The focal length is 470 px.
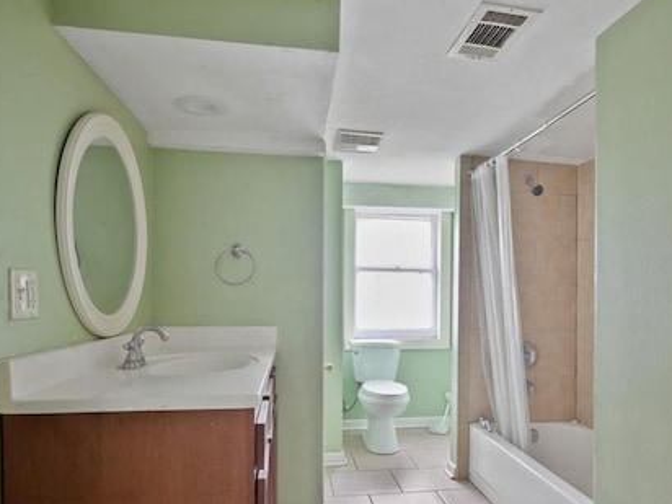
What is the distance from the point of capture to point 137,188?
2.18 meters

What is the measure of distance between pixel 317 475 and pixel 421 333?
7.07 ft

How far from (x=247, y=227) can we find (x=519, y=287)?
6.09ft

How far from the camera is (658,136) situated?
4.41 feet

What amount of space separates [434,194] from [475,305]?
1.45 m

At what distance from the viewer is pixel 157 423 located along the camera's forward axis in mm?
1253

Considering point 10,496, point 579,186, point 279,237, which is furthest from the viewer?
point 579,186

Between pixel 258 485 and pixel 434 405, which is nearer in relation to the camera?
pixel 258 485

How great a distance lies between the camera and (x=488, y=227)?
2.87 meters

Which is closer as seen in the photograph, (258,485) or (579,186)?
(258,485)

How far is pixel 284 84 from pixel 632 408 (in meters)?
1.64

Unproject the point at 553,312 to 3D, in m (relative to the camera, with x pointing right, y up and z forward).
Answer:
(1.53, -0.42, 3.15)

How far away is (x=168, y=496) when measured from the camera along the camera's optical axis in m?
1.24

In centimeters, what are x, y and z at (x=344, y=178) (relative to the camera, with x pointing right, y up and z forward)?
(9, 61, 404)

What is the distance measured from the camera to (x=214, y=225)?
2.47 meters

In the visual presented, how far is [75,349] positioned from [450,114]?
1.93 m

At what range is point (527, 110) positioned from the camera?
2.30 m

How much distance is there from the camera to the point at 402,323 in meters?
4.33

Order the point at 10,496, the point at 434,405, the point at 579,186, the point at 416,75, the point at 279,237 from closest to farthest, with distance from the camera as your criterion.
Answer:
the point at 10,496 → the point at 416,75 → the point at 279,237 → the point at 579,186 → the point at 434,405

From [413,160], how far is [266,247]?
143 centimetres

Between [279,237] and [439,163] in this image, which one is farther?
[439,163]

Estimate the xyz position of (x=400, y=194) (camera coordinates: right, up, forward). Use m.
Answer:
(0.59, 0.50, 4.22)

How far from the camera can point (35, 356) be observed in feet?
4.37
